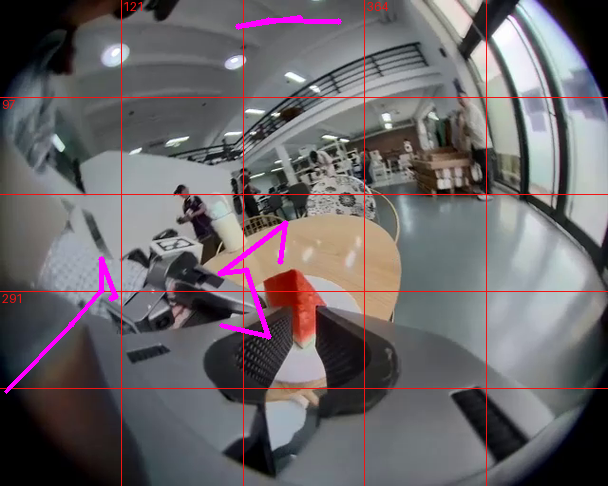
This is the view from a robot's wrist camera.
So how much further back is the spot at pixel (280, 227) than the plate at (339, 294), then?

Roughly 374 millimetres.

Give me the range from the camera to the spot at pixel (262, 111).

Roughly 4143 millimetres.

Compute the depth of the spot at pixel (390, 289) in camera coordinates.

Roughly 164 millimetres.

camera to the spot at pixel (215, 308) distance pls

Roughly 137 millimetres.

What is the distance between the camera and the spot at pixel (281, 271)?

Roughly 280 millimetres.

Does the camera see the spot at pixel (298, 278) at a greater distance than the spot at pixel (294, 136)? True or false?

False.

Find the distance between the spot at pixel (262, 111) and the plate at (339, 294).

Roughly 6344 millimetres.

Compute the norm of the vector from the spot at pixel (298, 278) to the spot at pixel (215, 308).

Roughly 103 millimetres.

